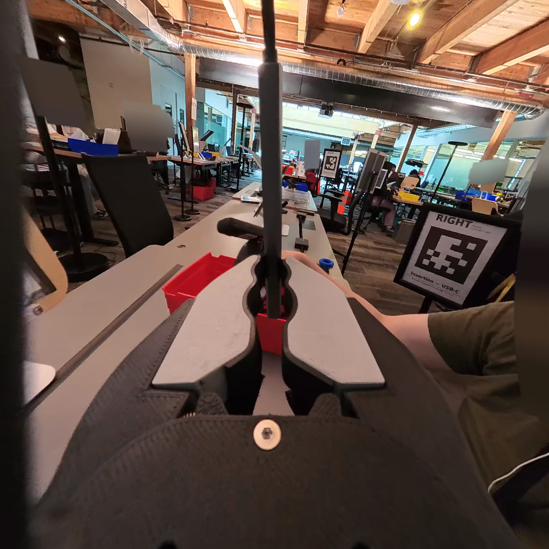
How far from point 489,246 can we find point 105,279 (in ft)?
3.557

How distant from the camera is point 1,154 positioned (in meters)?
0.136

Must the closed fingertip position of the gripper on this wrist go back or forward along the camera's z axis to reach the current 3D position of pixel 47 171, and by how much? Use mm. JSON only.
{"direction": "forward", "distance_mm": 1613}

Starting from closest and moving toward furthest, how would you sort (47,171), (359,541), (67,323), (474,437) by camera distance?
(359,541) → (474,437) → (67,323) → (47,171)

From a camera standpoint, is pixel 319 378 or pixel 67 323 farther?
pixel 67 323

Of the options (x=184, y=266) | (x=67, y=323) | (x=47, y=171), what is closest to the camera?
(x=67, y=323)

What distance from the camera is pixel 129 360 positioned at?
7.0 cm

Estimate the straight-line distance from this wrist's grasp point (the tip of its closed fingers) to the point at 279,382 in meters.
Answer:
0.357

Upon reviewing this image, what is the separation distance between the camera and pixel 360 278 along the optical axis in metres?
2.592

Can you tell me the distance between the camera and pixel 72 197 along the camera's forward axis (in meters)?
2.123

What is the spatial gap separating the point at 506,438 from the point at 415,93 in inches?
264.65

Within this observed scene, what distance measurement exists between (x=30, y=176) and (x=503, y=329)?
8.808 ft

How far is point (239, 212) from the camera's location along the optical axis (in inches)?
63.42

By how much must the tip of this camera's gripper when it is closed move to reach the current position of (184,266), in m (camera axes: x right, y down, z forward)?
(-0.299, -0.019, 0.624)

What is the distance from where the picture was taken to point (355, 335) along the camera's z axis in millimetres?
78

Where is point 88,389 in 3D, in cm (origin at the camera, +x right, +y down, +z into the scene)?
(-29.3, 18.2, 36.4)

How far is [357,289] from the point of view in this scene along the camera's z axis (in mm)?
2337

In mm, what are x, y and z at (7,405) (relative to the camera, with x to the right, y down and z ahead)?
(-351, 171, 303)

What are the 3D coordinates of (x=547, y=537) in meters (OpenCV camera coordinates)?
(0.297, 0.286, 0.250)

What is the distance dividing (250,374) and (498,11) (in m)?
5.230

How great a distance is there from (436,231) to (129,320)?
0.916 metres

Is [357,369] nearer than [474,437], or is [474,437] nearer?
[357,369]

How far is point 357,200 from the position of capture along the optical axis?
2.217 m

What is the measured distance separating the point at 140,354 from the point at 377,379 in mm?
71

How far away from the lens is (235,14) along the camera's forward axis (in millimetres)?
3949

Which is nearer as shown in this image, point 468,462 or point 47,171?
point 468,462

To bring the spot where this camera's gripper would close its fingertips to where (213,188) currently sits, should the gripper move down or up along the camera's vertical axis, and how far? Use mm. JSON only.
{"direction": "up", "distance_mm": 1797}
